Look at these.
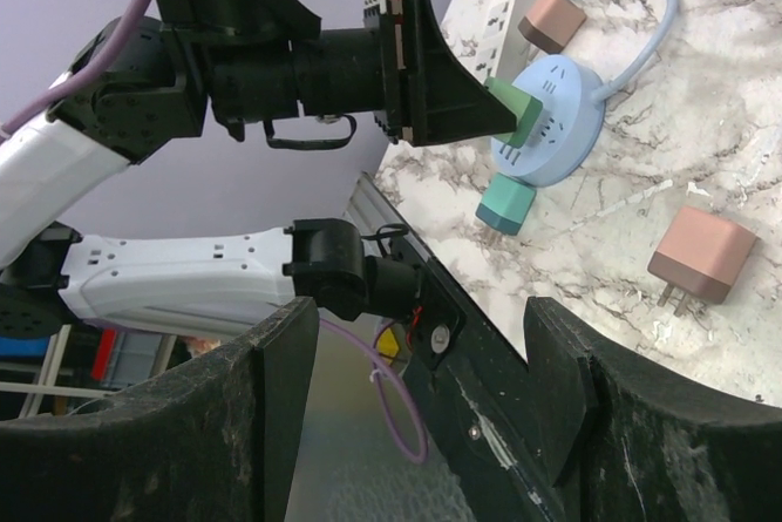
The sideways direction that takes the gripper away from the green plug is left.
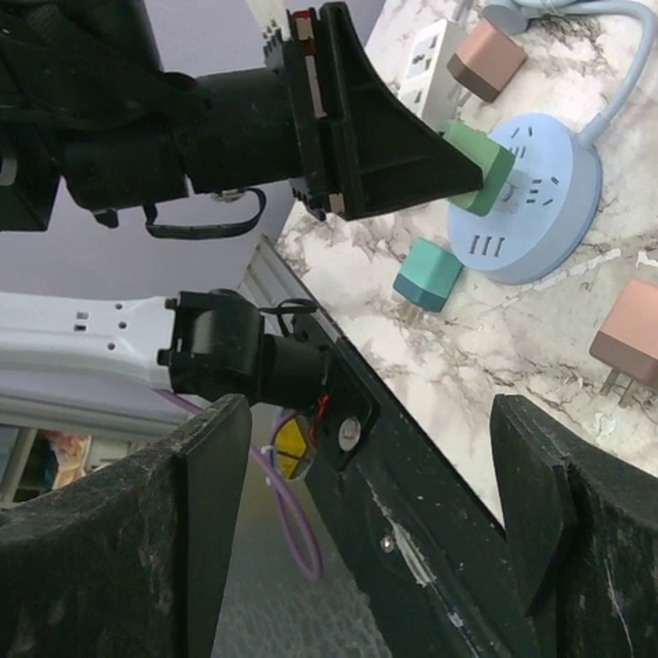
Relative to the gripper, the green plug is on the right.
